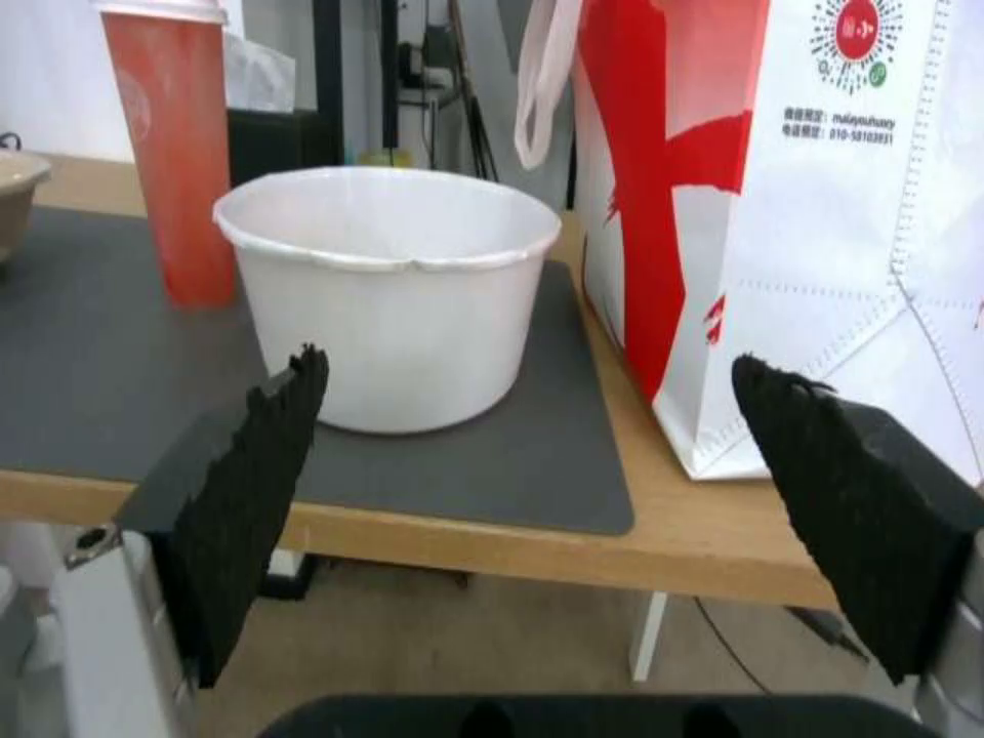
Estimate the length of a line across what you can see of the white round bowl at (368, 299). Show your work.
Physical span ≈ 17.9 cm
Edge pixels: (247, 299), (534, 299)
Apparent span = 534 - 247 = 287 px
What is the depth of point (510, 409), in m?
0.358
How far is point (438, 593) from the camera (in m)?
1.250
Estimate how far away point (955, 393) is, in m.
0.286
